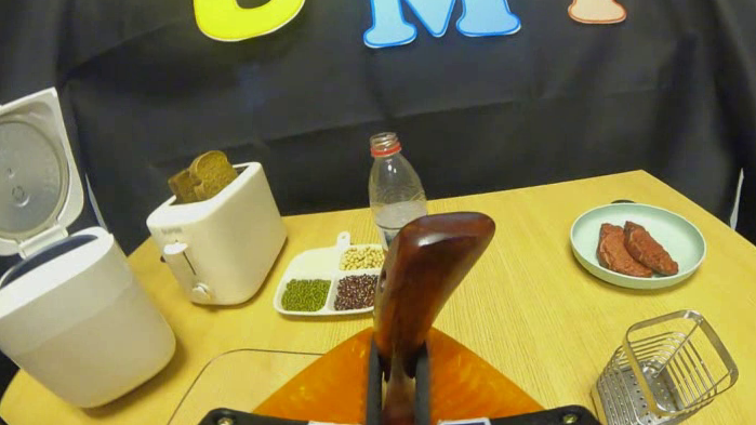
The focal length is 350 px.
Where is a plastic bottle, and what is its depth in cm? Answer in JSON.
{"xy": [394, 183], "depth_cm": 36.5}
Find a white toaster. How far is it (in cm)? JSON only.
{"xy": [221, 234], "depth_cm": 41.0}
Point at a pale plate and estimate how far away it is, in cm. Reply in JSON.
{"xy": [667, 226], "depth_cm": 41.0}
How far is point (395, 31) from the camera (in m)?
0.70
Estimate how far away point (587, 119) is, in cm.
73.7
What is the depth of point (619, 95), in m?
0.71
